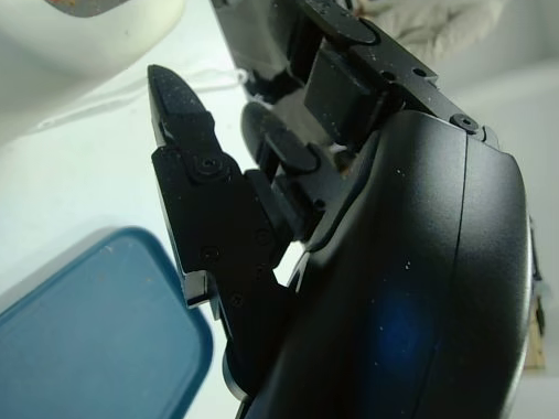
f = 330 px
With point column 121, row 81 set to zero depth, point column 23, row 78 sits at -8.4in.
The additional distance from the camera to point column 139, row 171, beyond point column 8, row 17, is 9.3in.
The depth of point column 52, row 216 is 9.7in.
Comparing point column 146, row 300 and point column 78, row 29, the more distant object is point column 146, row 300.
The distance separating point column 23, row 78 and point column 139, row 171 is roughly 8.7in.
